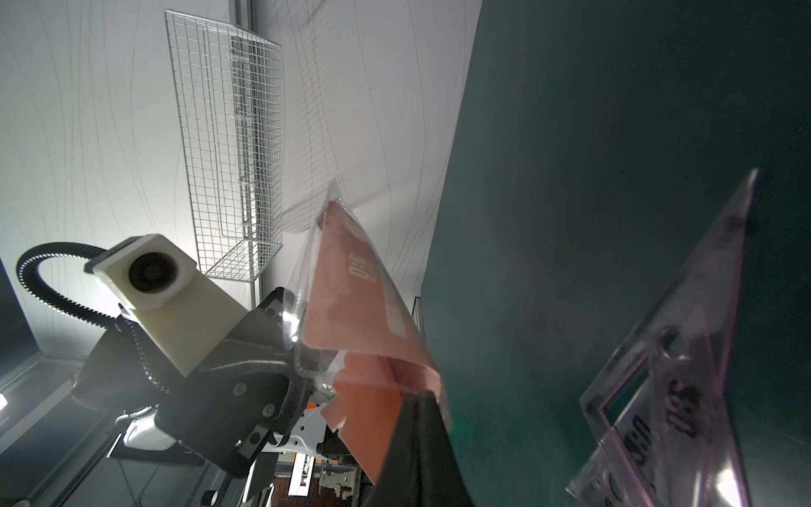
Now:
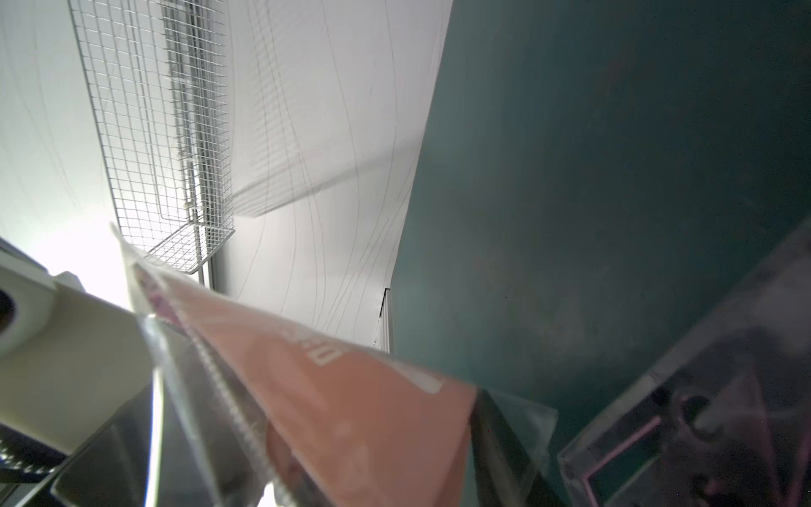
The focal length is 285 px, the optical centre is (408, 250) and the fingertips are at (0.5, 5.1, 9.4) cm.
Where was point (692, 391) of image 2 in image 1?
[667, 328]
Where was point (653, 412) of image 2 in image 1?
[644, 349]
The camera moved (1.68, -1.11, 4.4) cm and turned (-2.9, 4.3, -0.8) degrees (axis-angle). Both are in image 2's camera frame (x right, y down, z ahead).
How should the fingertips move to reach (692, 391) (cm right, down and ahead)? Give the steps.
In image 1: (667, 328)
Lens distortion: small
Corrected for the turn = (667, 328) rotated by (2.9, -4.3, 0.8) degrees = (627, 312)
Shift in y = 312 − 391 = -79 px
Pixels from centre = 312 − 250 = 62 px
Depth = (focal length × move down − pixels from centre × move ahead) ÷ shift = (285 × (-1.11) − 62 × 4.4) ÷ (-79) = (-316.35 − 272.8) ÷ (-79) = -589.15 ÷ (-79) = 7.5 cm
Right of the camera ≈ 7.5 cm
Down from the camera ≈ 3.4 cm
Offset = (right, down, depth) − fingertips = (7.5, 3.4, 7.5) − (0.5, 5.1, 9.4) = (7.0, -1.7, -1.9) cm
Would closing now pinch that exact spot? no
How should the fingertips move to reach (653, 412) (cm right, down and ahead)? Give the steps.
In image 1: (644, 349)
Lens distortion: small
Corrected for the turn = (644, 349) rotated by (2.9, -4.3, 0.8) degrees = (606, 331)
Shift in y = 331 − 412 = -81 px
Pixels from centre = 331 − 250 = 81 px
Depth = (focal length × move down − pixels from centre × move ahead) ÷ shift = (285 × (-1.11) − 81 × 4.4) ÷ (-81) = (-316.35 − 356.4) ÷ (-81) = -672.75 ÷ (-81) = 8.3 cm
Right of the camera ≈ 7.2 cm
Down from the camera ≈ 4.4 cm
Offset = (right, down, depth) − fingertips = (7.2, 4.4, 8.3) − (0.5, 5.1, 9.4) = (6.7, -0.7, -1.1) cm
Would closing now pinch that exact spot? no
